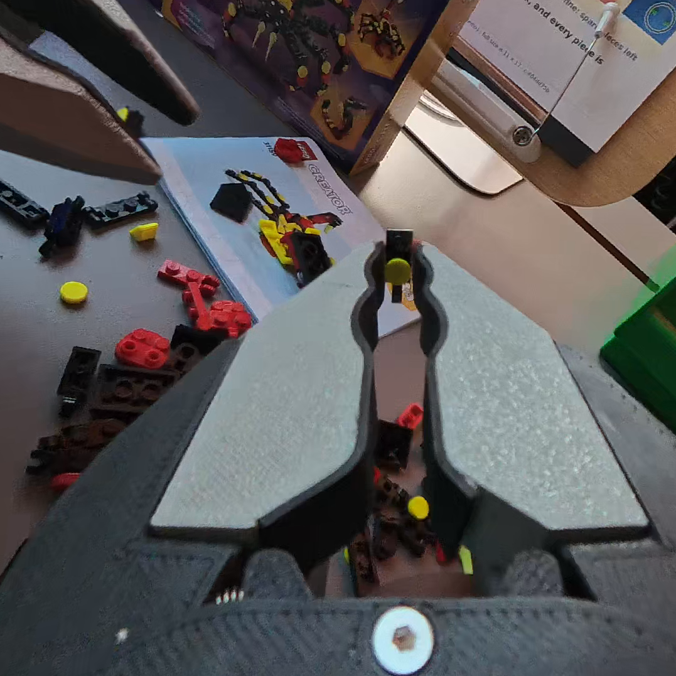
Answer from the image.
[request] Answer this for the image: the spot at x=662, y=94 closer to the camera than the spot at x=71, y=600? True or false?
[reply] false
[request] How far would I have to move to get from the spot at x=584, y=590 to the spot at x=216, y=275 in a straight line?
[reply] ~193 millimeters
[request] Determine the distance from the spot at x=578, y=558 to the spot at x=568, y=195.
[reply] ~292 millimeters
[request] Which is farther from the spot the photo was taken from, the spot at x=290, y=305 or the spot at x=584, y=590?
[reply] the spot at x=290, y=305
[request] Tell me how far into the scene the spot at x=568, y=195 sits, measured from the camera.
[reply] ~299 millimeters
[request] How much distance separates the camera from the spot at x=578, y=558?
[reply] ~60 millimeters
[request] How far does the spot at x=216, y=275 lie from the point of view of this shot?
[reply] ~225 millimeters
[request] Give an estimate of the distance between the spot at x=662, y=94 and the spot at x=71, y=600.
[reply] ~353 millimeters
